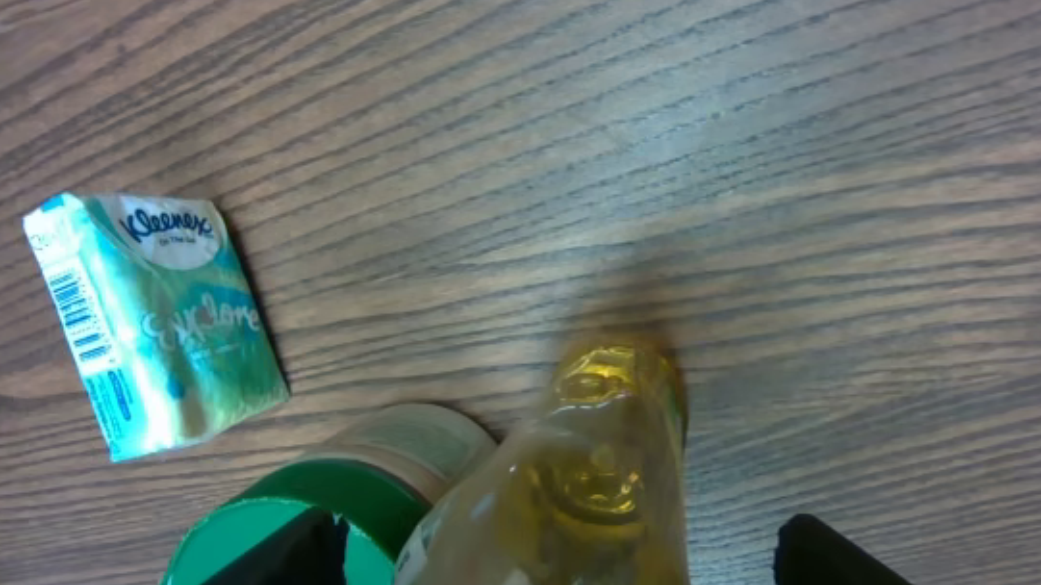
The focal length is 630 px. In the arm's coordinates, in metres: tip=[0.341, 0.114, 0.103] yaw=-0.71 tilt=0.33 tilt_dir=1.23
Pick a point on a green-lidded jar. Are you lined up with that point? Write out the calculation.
Green-lidded jar: at (380, 472)
Spot straight below the gripper: (621, 381)
Offset right in the picture ≈ -0.055 m
Offset up in the picture ≈ -0.010 m
Picture right, in the arm's axes = (cos(yaw), sin(yaw)) = (cos(-0.71), sin(-0.71)) = (0.758, -0.652)
Picture up, in the arm's axes = (-sin(yaw), cos(yaw)) = (0.652, 0.758)
Move = offset right · picture right + offset up · picture up = -0.055 · (0.758, -0.652) + (-0.010) · (0.652, 0.758) = (-0.048, 0.028) m
Goal = tip + move = (0.341, 0.114) + (-0.048, 0.028) = (0.293, 0.142) m
Length of the move = √((-0.048)² + 0.028²) = 0.056 m
Lined up (within 0.02 m)? 0.056 ≥ 0.02, so no
